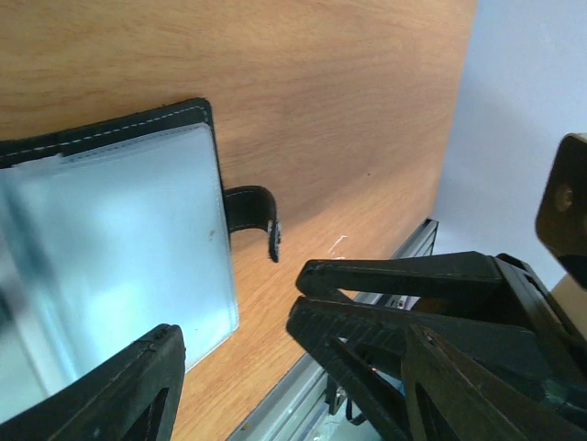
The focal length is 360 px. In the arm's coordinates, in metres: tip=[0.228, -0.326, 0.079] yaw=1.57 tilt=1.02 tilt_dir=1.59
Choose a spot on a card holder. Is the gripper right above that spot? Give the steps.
Card holder: at (119, 215)
Where the gripper would land: (160, 282)
Offset right in the image ≈ -0.008 m
Offset up in the image ≈ 0.027 m
Image right, in the arm's axes = (cos(yaw), sin(yaw)) = (cos(1.57), sin(1.57)) = (0.001, 1.000)
Image up, in the arm's axes = (-sin(yaw), cos(yaw)) = (-1.000, 0.001)
Move = offset right × image right + offset up × image up = -0.008 × (0.001, 1.000) + 0.027 × (-1.000, 0.001) = (-0.027, -0.008) m
New position = tip + move = (0.228, -0.326) + (-0.027, -0.008) = (0.201, -0.334) m
Length of the move = √((-0.027)² + (-0.008)²) = 0.028 m
Lined up (within 0.02 m)? 0.028 ≥ 0.02, so no
